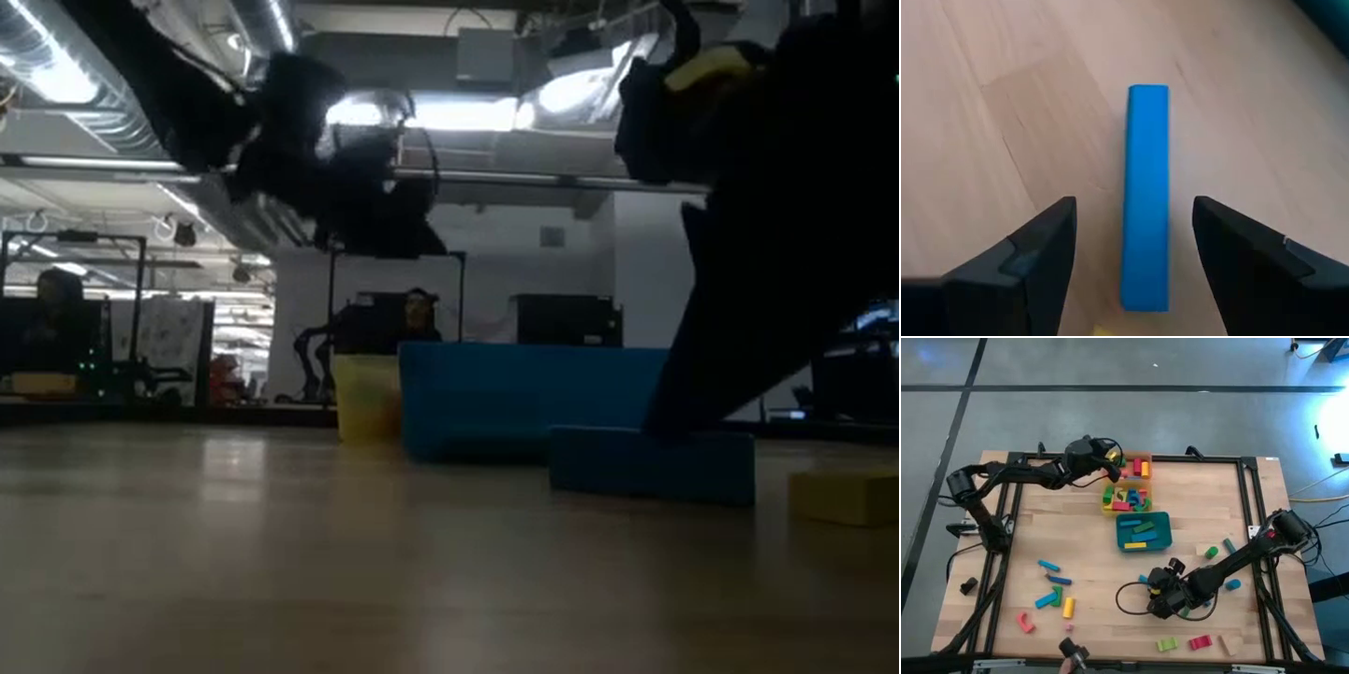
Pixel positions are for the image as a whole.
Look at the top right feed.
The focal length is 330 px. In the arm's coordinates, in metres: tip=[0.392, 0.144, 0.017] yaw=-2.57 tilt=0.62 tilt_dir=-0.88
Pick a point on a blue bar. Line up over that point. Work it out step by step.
Blue bar: at (1146, 207)
Spot straight below the gripper: (1140, 213)
Error right in the image ≈ 0.002 m
Error up in the image ≈ 0.001 m
Image right, in the arm's axes = (cos(yaw), sin(yaw)) = (cos(-2.57), sin(-2.57)) = (-0.841, -0.541)
Image up, in the arm's axes = (-sin(yaw), cos(yaw)) = (0.541, -0.841)
Move = error right · image right + error up · image up = 0.002 · (-0.841, -0.541) + 0.001 · (0.541, -0.841) = (-0.001, -0.002) m
New position = tip + move = (0.392, 0.144) + (-0.001, -0.002) = (0.391, 0.142) m
Length of the move = √((-0.001)² + (-0.002)²) = 0.002 m
Lined up already (within 0.02 m)? 0.002 < 0.02, so yes
